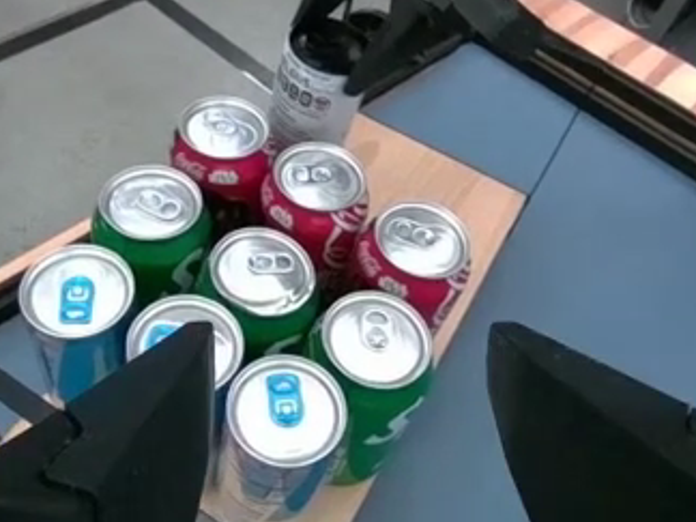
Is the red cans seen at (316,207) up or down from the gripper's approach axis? down
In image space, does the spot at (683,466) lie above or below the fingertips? below
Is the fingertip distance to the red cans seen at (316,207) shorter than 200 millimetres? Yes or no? no
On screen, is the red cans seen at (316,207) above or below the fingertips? above
